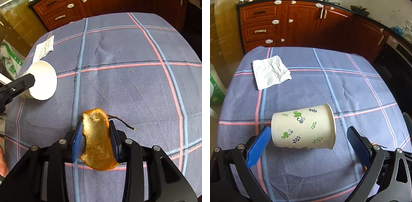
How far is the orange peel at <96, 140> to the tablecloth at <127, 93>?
Best guess: 7.8 centimetres.

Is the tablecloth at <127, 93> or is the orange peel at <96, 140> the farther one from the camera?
The more distant is the tablecloth.

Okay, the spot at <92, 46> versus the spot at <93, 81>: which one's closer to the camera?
Pretty sure it's the spot at <93, 81>.

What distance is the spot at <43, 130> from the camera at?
The spot at <43, 130> sits about 14.4 centimetres away.

